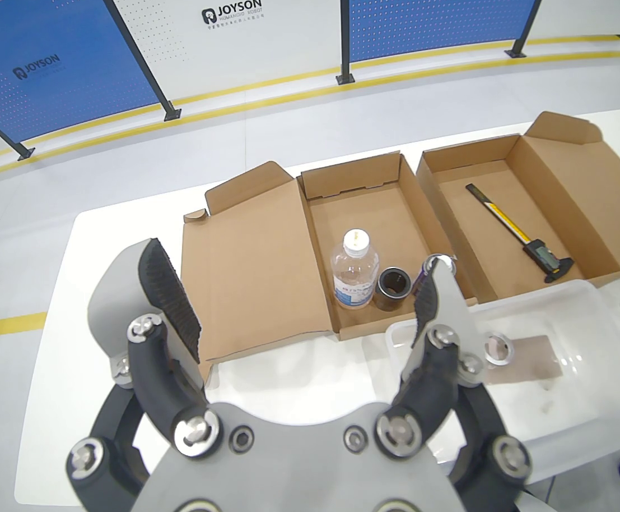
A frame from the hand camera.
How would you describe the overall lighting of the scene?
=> Bright and even
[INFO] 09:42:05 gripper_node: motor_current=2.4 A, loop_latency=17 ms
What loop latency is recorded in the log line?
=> 17 ms
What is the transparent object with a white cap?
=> A plastic bottle
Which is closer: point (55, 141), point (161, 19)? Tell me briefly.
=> That's point (161, 19).
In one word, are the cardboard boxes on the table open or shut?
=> Open
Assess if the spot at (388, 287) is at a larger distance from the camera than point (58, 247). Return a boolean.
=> False
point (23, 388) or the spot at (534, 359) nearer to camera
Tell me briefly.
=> The spot at (534, 359) is nearer.
